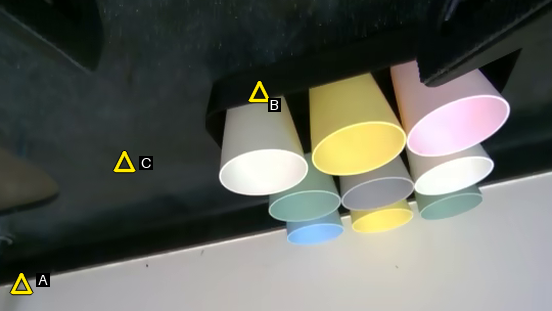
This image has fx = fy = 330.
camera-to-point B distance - 0.27 metres
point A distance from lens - 0.58 metres
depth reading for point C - 0.39 metres
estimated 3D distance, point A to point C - 0.40 metres
